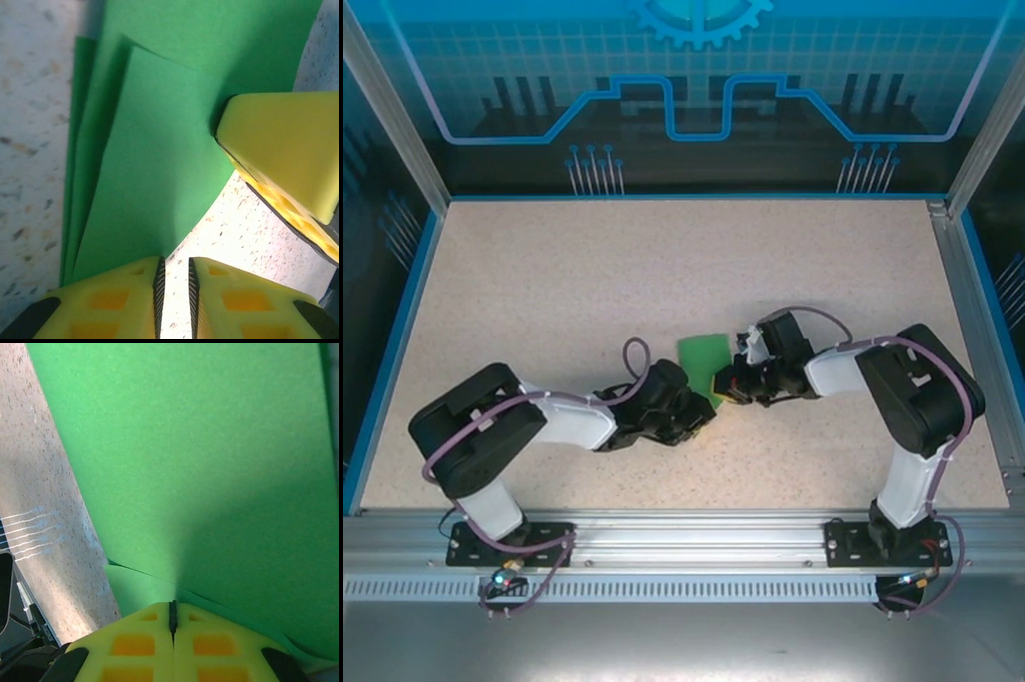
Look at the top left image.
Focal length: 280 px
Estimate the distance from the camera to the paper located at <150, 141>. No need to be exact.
3 inches
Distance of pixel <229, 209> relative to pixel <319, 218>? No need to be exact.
2 inches
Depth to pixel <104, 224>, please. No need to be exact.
3 inches
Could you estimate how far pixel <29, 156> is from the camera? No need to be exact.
2 inches
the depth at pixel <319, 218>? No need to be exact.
3 inches
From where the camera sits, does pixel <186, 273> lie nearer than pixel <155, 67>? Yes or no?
no
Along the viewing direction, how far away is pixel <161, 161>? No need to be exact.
3 inches
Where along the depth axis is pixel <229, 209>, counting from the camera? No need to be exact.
5 inches
